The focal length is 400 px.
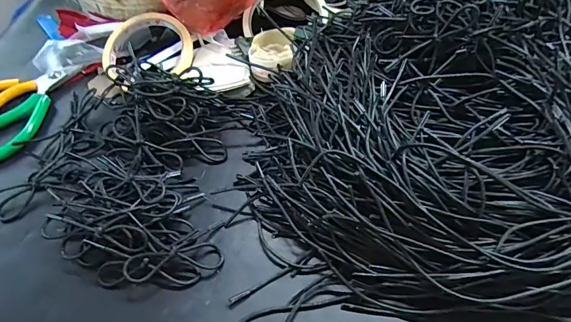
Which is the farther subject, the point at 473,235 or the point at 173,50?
the point at 173,50

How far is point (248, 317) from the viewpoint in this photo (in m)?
0.279

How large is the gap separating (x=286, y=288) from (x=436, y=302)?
0.336ft

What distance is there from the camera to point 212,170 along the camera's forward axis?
35.4 centimetres

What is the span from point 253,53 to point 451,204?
239mm

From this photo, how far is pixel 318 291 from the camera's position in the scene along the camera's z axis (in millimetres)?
286

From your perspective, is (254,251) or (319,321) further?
(254,251)

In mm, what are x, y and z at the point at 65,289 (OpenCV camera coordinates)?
(-161, 95, 297)

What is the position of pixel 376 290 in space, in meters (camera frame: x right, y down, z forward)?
(0.063, 0.091, 0.282)

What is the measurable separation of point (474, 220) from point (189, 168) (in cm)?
22.8

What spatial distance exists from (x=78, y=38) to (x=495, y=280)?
0.451 metres

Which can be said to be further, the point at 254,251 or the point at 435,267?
the point at 254,251

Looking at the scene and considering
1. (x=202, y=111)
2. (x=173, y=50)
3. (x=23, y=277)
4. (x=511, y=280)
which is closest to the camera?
(x=511, y=280)

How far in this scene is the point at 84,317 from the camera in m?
0.285

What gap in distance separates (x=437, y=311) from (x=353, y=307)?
5.6 centimetres

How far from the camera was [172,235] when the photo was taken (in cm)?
30.7

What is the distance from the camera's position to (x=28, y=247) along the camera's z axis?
0.317m

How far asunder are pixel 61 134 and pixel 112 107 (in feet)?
0.189

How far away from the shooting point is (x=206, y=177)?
349 millimetres

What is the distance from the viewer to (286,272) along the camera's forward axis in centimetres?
29.9

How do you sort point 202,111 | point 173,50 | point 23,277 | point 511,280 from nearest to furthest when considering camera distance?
point 511,280 < point 23,277 < point 202,111 < point 173,50

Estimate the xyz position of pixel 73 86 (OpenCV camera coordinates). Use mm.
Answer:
(-222, -78, 422)

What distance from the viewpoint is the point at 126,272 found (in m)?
0.285
